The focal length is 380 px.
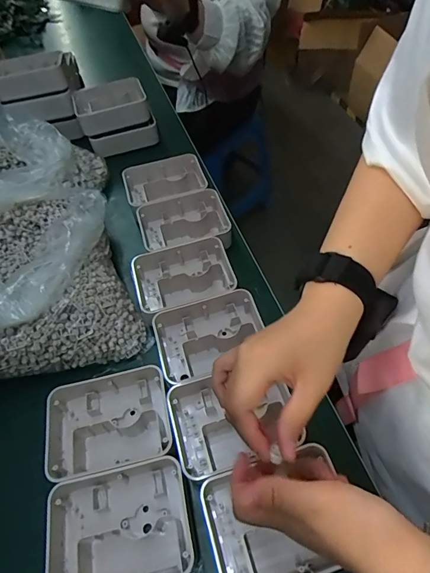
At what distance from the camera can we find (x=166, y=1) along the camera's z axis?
2.284 ft

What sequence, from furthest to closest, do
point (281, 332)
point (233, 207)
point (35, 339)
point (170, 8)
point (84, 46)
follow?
point (233, 207)
point (84, 46)
point (170, 8)
point (35, 339)
point (281, 332)

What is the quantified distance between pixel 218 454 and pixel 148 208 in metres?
0.36

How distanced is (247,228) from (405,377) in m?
1.35

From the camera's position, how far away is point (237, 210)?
5.227ft

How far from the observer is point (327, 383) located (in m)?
0.26

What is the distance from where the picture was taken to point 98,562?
362 mm

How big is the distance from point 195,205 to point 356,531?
1.610 ft

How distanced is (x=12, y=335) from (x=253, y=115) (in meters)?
1.10

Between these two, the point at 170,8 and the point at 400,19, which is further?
the point at 400,19

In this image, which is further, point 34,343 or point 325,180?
point 325,180

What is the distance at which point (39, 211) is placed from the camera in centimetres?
54.6

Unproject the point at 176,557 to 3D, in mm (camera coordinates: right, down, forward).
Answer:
(-36, 251, 353)

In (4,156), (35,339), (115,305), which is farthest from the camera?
(4,156)

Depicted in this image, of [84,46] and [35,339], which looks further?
[84,46]

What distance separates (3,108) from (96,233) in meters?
0.34

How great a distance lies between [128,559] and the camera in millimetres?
362

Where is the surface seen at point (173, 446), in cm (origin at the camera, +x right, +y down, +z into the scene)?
(-4.2, 15.9, 38.0)

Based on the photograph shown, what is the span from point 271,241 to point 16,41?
3.659 ft

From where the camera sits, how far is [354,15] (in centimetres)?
178.4

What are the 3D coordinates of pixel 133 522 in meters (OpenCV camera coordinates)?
(-0.079, 0.231, 0.372)

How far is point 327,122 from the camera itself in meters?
2.00

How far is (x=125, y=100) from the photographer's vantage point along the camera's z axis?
2.164ft
